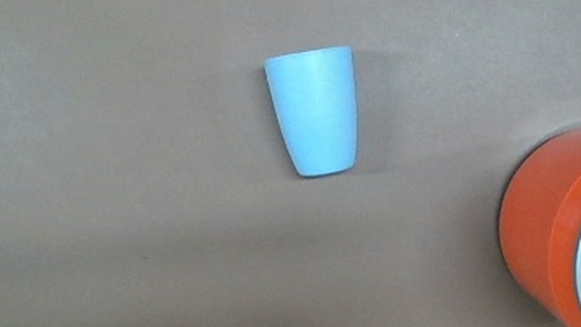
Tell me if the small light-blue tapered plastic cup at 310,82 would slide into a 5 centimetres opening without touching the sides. no
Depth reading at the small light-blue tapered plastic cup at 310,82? 52.7 centimetres
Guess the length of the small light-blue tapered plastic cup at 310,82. 10.7 centimetres
